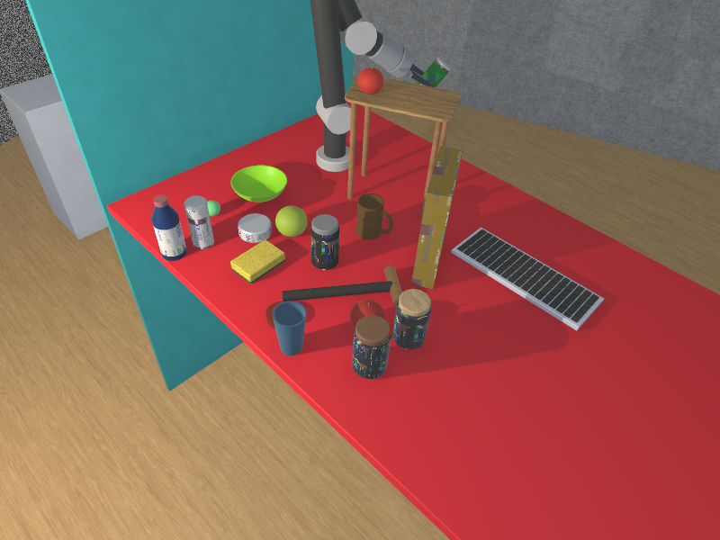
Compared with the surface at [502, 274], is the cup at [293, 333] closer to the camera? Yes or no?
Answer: yes
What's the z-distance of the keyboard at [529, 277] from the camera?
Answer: 4.3 ft
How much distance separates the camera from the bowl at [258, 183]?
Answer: 5.1 ft
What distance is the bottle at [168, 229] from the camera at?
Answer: 4.1 ft
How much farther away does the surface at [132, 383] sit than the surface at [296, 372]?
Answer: 3.3 ft
